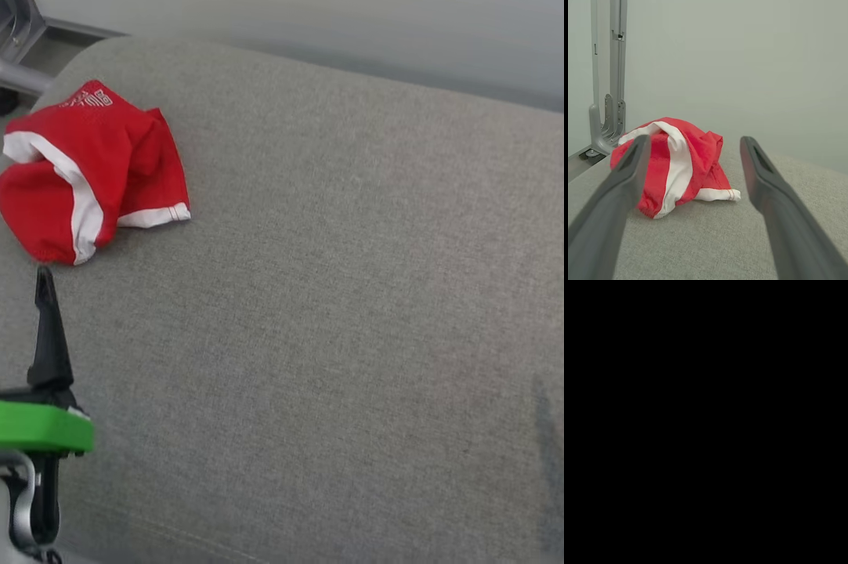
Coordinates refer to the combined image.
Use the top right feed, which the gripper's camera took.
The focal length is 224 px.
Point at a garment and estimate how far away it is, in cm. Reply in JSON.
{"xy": [675, 167], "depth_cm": 28.5}
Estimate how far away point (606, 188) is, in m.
0.077
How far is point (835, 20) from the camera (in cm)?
58.5
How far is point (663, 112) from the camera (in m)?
0.896
